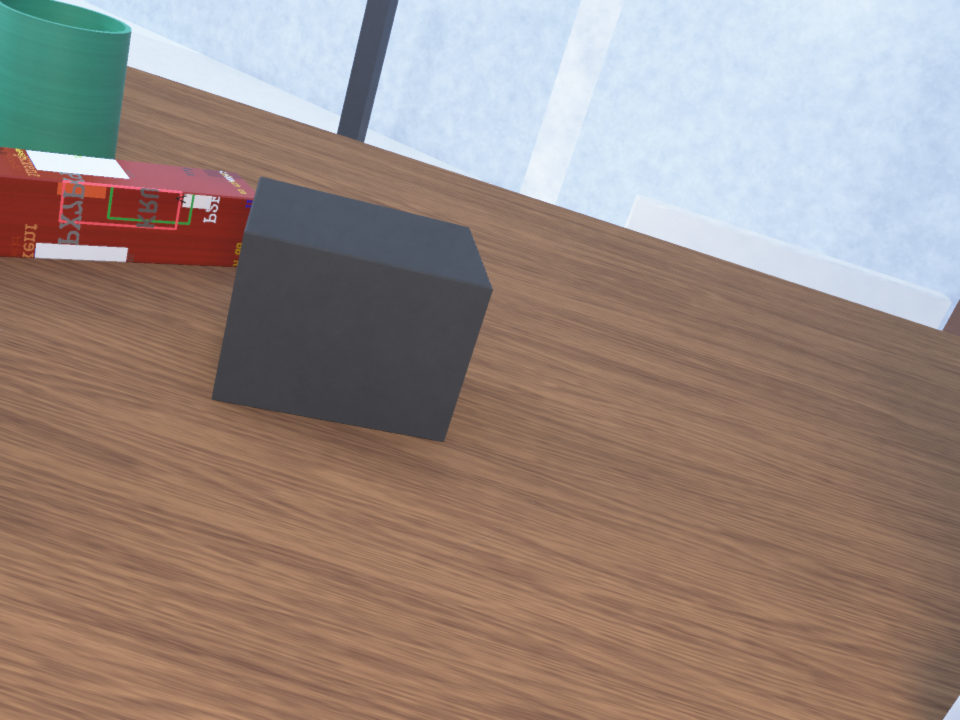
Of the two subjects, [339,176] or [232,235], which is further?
[339,176]

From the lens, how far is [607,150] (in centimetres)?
385.2

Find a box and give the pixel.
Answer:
[351, 313]

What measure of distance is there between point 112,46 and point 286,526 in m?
0.33

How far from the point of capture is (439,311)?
375 millimetres

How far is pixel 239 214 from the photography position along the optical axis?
494mm

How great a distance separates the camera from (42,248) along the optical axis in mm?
447

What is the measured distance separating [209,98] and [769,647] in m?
0.70

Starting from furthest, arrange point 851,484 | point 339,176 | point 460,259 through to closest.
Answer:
1. point 339,176
2. point 851,484
3. point 460,259

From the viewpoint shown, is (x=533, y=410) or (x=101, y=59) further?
(x=101, y=59)

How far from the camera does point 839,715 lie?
0.32 m

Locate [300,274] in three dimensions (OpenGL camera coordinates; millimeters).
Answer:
(-70, 34, -359)

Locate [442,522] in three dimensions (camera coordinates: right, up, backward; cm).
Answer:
(-1.4, -6.2, -35.0)

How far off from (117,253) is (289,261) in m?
0.16

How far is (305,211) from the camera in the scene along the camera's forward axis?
0.39 metres

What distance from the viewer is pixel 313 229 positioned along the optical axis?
37.3cm

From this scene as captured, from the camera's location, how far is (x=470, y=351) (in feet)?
1.26

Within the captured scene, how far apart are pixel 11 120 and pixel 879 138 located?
336.4 centimetres
